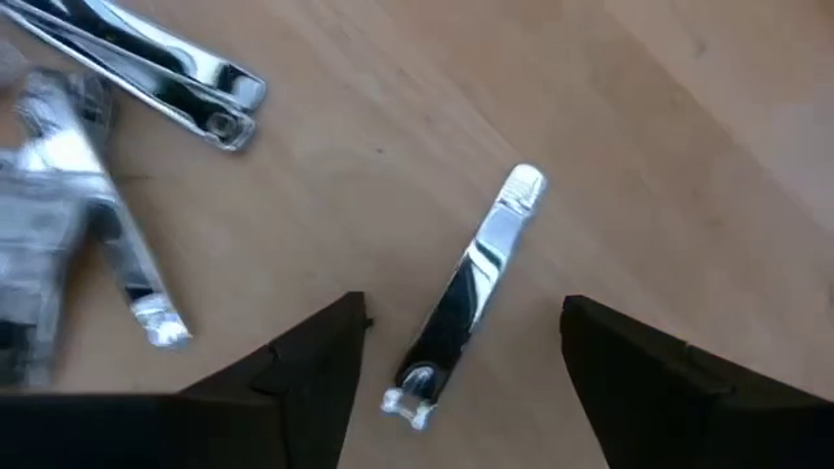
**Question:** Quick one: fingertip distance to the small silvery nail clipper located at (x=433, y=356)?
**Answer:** Roughly 1.5 centimeters.

